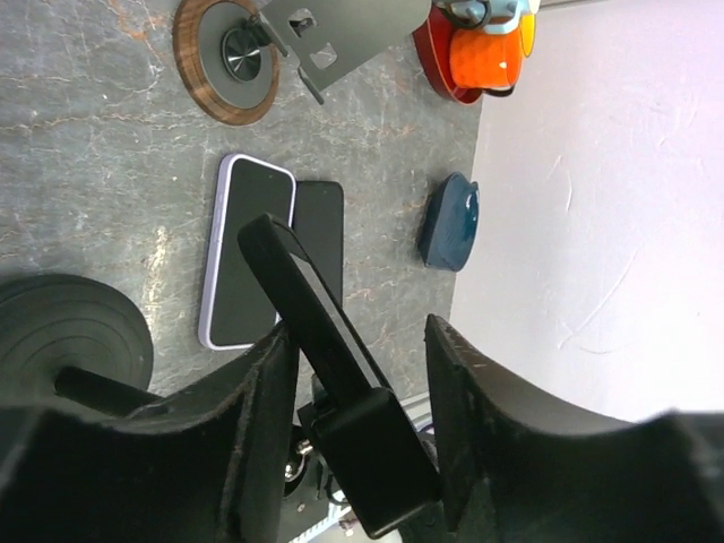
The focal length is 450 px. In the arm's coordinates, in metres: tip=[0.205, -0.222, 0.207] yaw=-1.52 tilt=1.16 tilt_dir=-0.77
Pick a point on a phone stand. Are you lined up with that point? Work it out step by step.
Phone stand: at (227, 40)
Spot straight below the gripper: (70, 272)
Offset right in the image ~ 0.116 m
Offset up in the image ~ 0.146 m
Image right, in the arm's axes = (cos(yaw), sin(yaw)) = (cos(-1.52), sin(-1.52)) = (0.051, -0.999)
Image up, in the arm's axes = (-sin(yaw), cos(yaw)) = (0.999, 0.051)
Move = offset right * image right + offset up * image up = 0.116 * (0.051, -0.999) + 0.146 * (0.999, 0.051) = (0.152, -0.108) m
Target = tip + move = (0.205, -0.222) + (0.152, -0.108) = (0.357, -0.330) m
Length of the move = sqrt(0.152**2 + (-0.108)**2) = 0.186 m
Lined up (within 0.02 m)? 0.186 >= 0.02, so no
